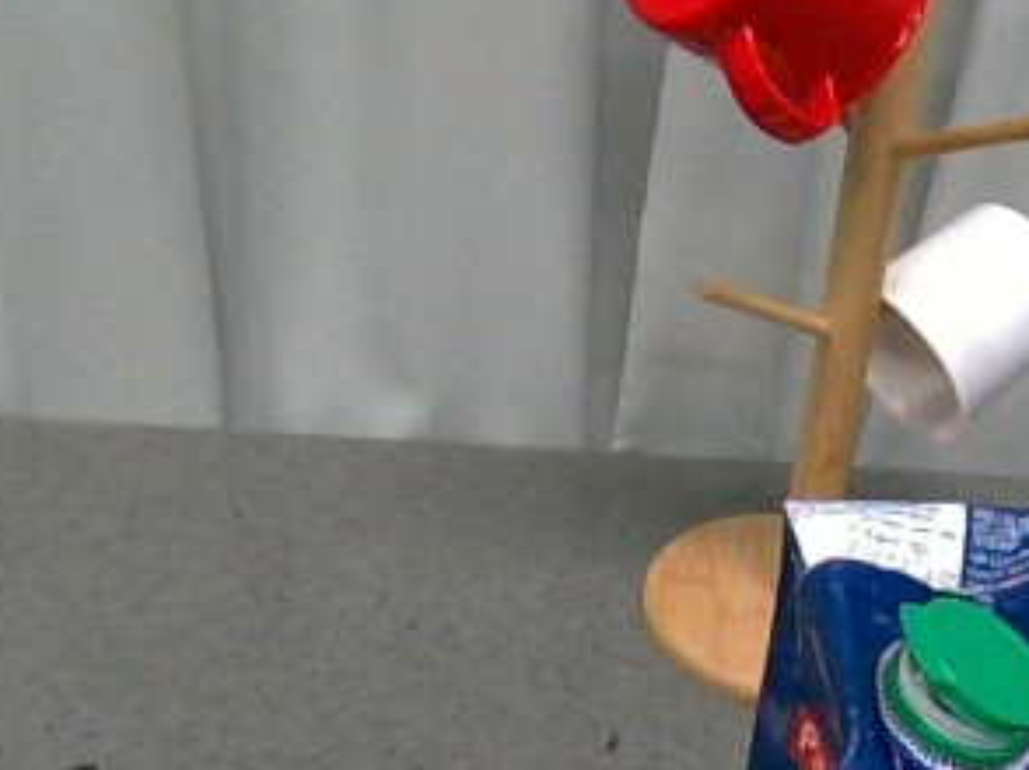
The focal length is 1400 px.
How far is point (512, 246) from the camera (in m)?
0.654
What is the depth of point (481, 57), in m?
0.606
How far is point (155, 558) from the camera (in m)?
0.614
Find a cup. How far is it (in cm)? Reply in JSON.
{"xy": [978, 299], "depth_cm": 51.0}
